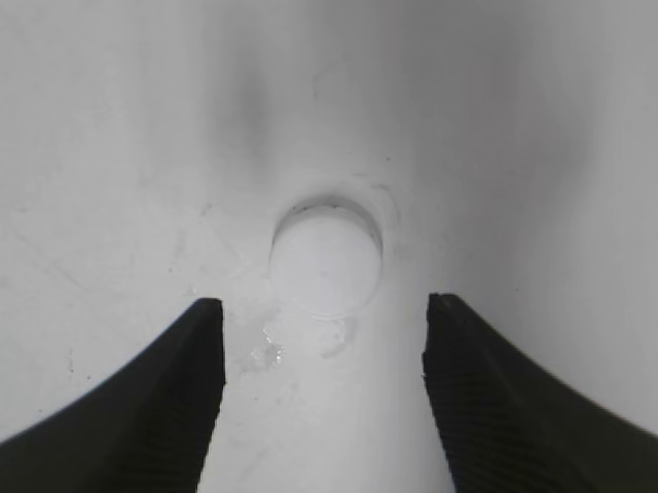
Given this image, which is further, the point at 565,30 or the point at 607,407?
the point at 607,407

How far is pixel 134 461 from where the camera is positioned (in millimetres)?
68

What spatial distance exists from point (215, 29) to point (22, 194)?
8.9 cm

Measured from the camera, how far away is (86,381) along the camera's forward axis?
0.199 meters

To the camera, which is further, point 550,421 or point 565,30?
point 565,30

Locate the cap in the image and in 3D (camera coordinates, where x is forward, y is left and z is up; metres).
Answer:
(326, 258), at (0.166, 0.002, -0.010)

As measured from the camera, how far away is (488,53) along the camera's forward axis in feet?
0.497

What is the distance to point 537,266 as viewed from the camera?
17.4cm

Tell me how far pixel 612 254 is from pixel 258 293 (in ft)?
0.401

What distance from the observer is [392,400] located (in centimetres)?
19.5

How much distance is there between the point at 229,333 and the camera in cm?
18.9

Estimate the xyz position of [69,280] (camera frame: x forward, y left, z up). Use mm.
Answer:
(185, 95, -19)

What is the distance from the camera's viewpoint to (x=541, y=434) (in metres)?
0.067

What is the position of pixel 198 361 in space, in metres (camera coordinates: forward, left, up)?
(0.099, 0.026, -0.026)

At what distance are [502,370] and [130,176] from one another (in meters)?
0.135

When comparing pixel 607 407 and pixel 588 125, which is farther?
pixel 607 407

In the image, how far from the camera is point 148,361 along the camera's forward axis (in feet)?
0.289

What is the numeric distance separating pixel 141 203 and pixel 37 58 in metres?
0.054
